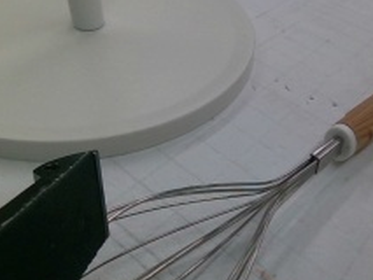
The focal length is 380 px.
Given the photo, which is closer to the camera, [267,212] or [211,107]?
[267,212]

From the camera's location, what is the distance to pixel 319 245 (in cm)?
15.2

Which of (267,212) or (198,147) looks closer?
(267,212)

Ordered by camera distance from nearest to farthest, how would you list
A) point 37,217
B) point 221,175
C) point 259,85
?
point 37,217
point 221,175
point 259,85

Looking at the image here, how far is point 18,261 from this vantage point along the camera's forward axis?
2.68 inches

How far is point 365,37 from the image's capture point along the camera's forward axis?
27.5 cm

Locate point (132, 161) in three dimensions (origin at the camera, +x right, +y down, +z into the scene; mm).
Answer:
(-25, 10, 186)

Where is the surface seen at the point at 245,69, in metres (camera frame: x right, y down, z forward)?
(0.036, -0.042, 0.224)

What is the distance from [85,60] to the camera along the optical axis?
22.6cm

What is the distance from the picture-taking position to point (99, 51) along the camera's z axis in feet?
0.77

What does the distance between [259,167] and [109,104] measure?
0.268 ft

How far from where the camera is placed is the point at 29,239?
7.1 cm

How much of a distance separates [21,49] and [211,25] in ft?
0.37

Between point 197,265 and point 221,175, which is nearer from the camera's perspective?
point 197,265

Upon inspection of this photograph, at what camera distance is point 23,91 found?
0.21 m

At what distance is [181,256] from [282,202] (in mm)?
51

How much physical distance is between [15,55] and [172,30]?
0.09 meters

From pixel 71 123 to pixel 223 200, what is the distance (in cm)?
8.1

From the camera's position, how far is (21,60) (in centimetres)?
22.5

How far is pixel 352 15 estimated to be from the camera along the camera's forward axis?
11.82 inches

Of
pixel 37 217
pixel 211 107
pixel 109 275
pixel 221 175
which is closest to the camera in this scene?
pixel 37 217

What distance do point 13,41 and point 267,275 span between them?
0.19 metres

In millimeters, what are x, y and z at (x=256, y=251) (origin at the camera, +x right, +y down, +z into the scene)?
(29, 45, 151)
